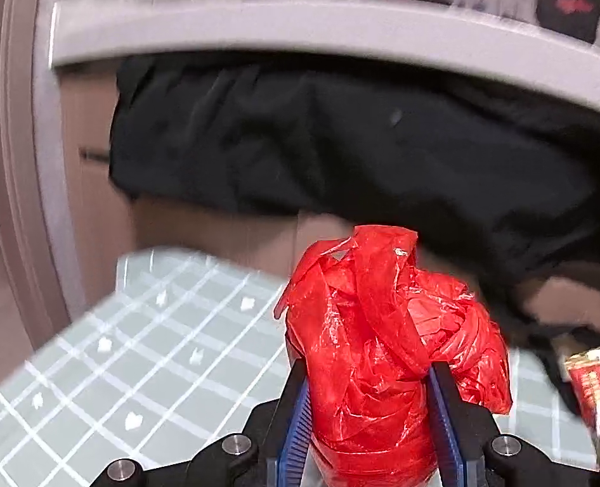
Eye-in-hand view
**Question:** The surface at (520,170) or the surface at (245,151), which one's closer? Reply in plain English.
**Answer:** Checking the surface at (245,151) against the surface at (520,170), the one with less depth is the surface at (520,170).

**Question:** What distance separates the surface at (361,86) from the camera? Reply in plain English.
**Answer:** From where the picture was taken, the surface at (361,86) is about 35.8 cm away.

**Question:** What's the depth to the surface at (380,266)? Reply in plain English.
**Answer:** From where the picture was taken, the surface at (380,266) is about 11.1 cm away.

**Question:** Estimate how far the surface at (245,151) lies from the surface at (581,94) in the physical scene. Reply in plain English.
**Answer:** A string stretched from the surface at (581,94) to the surface at (245,151) would measure 34.7 cm.

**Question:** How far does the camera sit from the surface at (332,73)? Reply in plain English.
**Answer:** The camera is separated from the surface at (332,73) by 36.8 cm.

